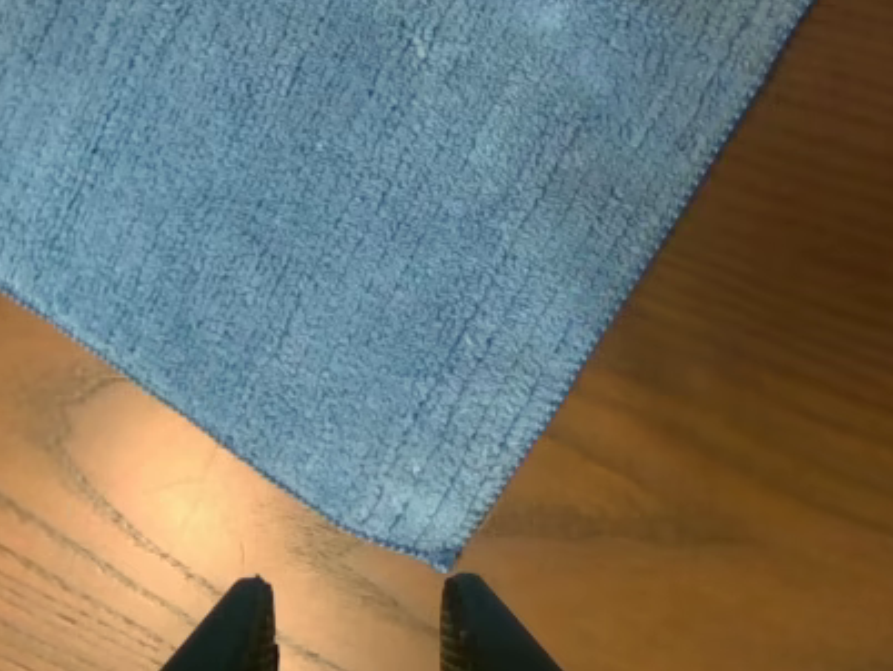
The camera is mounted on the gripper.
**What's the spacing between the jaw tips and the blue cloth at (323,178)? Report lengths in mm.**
approximately 134 mm

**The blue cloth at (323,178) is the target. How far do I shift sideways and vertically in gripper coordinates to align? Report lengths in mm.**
left: 8 mm, up: 36 mm

